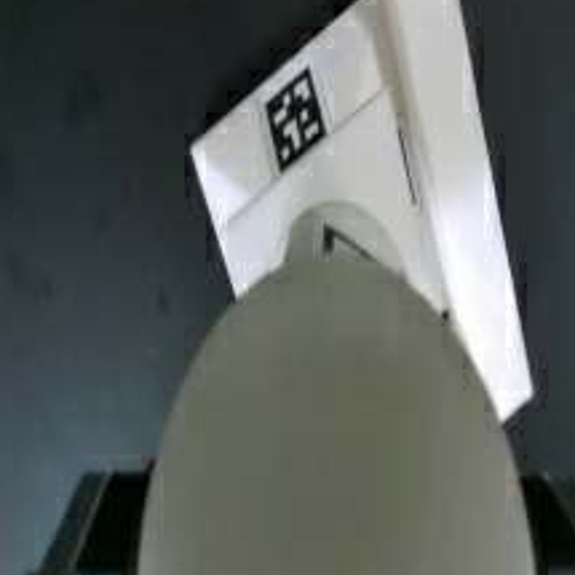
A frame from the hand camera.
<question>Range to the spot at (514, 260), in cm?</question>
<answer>19.5 cm.</answer>
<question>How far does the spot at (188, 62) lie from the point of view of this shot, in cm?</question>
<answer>18.2 cm.</answer>
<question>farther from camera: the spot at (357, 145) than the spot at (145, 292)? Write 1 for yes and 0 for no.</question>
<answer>0</answer>
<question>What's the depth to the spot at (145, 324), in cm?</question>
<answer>20.2 cm.</answer>
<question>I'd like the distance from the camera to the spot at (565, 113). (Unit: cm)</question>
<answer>18.3 cm.</answer>
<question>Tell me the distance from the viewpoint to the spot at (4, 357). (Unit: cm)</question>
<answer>20.6 cm.</answer>
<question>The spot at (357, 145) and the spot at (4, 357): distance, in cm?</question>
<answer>17.6 cm.</answer>
